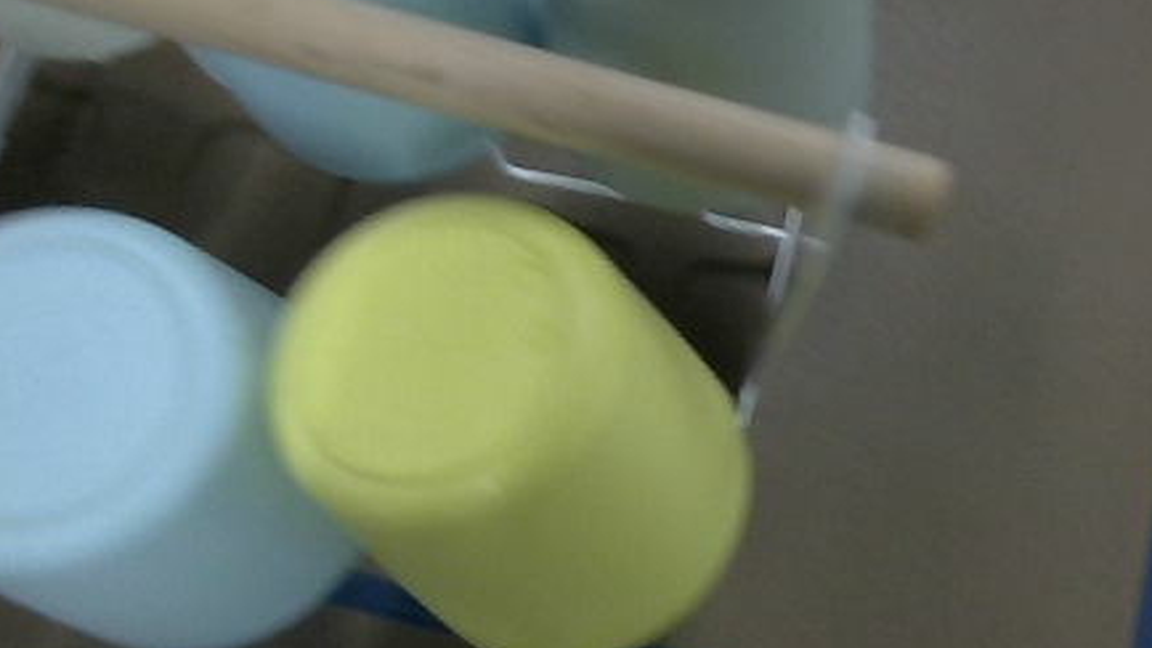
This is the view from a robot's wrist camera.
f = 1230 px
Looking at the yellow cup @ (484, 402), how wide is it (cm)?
About 6 centimeters.

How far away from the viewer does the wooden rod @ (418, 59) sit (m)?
About 0.18 meters.

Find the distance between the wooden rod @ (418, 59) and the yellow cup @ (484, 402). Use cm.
About 5 centimeters.

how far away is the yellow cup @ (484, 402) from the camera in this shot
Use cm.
About 19 centimeters.

